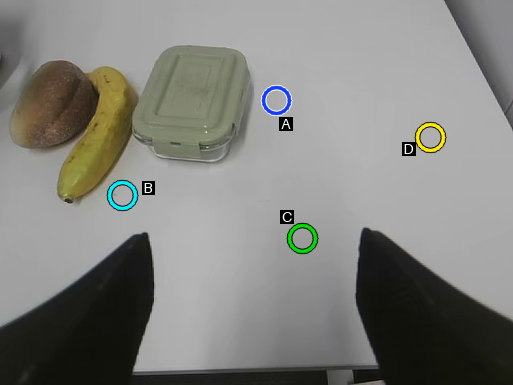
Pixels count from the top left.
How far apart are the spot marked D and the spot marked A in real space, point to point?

approx 181 millimeters

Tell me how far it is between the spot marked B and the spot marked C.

Around 190 millimeters.

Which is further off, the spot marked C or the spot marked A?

I think the spot marked A.

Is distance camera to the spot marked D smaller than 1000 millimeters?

yes

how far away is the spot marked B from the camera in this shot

I'd say 409 millimeters.

